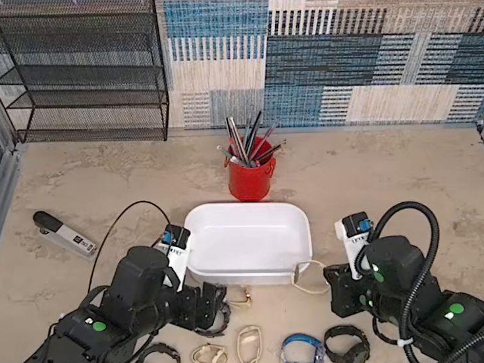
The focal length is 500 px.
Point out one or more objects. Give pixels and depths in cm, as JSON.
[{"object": "red metal pen bucket", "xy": [251, 181], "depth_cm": 110.8}, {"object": "black wire mesh shelf", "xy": [62, 66], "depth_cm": 112.3}]
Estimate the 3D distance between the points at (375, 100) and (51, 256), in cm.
82.5
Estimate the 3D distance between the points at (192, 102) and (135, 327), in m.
0.674
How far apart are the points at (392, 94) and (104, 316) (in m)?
0.876
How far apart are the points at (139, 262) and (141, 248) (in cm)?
4.0
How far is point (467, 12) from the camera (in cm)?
103.5
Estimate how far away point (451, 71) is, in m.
1.153
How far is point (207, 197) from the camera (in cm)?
112.1
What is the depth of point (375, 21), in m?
1.051
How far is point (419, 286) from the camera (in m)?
0.603
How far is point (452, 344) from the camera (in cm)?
57.3
